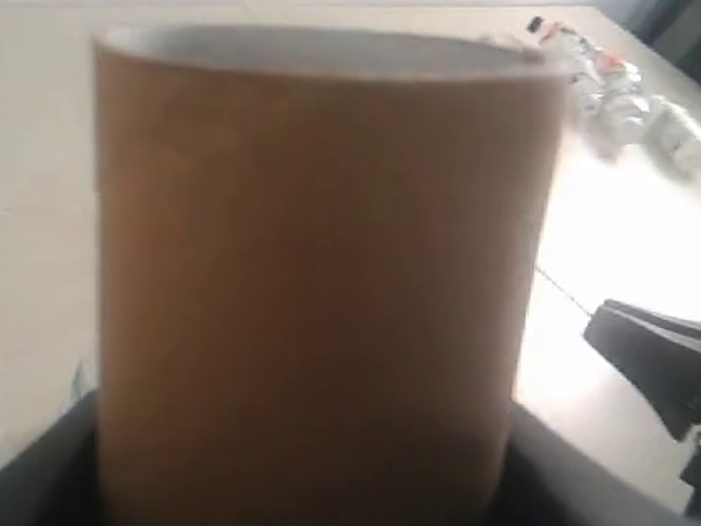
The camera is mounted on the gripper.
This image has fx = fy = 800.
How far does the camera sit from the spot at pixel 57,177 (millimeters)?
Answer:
Depth: 555 millimeters.
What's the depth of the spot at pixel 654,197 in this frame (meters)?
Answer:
It's roughly 1.151 meters from the lens.
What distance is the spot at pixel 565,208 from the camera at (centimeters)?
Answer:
It's about 97.3 centimeters away.
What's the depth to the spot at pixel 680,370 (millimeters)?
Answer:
422 millimeters, roughly.
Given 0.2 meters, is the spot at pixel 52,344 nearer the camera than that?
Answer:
nope
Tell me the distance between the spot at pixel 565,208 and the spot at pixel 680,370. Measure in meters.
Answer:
I get 0.570 meters.
